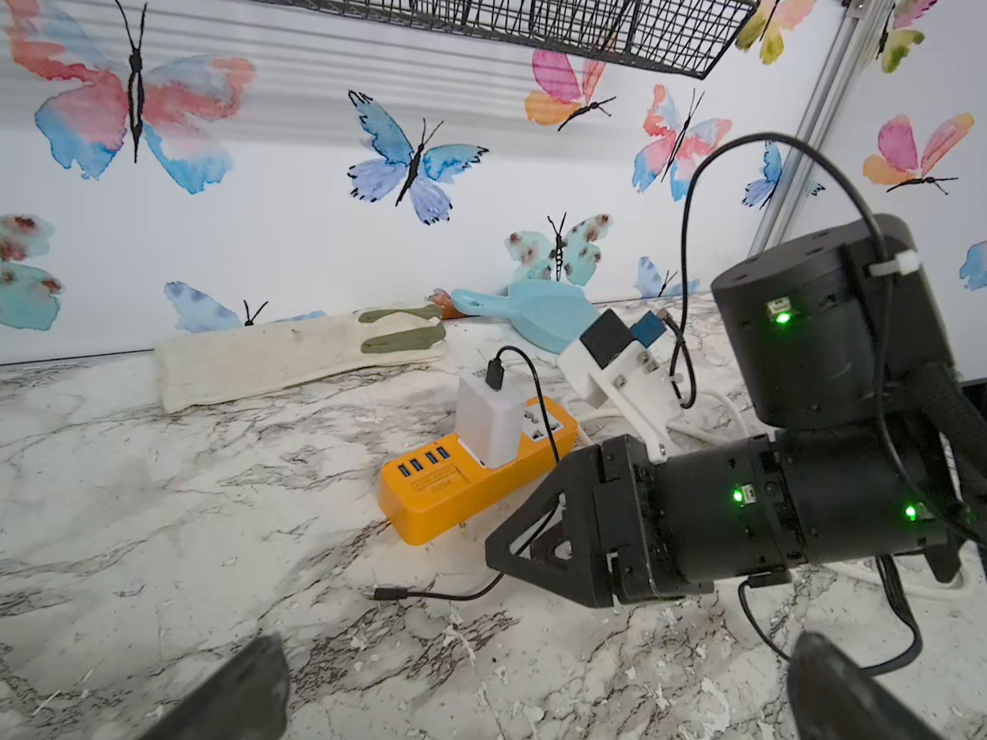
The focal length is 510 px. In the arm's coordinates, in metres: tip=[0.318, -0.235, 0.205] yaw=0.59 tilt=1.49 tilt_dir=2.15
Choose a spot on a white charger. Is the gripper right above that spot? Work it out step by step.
White charger: pixel (488, 424)
Where the gripper would land: below the image
Offset right in the image ≈ -0.003 m
Offset up in the image ≈ 0.225 m
Image right, in the arm's axes = (cos(yaw), sin(yaw)) = (cos(0.59), sin(0.59)) = (0.831, 0.556)
Image up, in the arm's axes = (-sin(yaw), cos(yaw)) = (-0.556, 0.831)
Move = offset right * image right + offset up * image up = -0.003 * (0.831, 0.556) + 0.225 * (-0.556, 0.831) = (-0.128, 0.185) m
New position = tip + move = (0.318, -0.235) + (-0.128, 0.185) = (0.190, -0.050) m
Length of the move = sqrt((-0.128)^2 + 0.185^2) = 0.225 m
Lined up (within 0.02 m)? 0.225 >= 0.02, so no
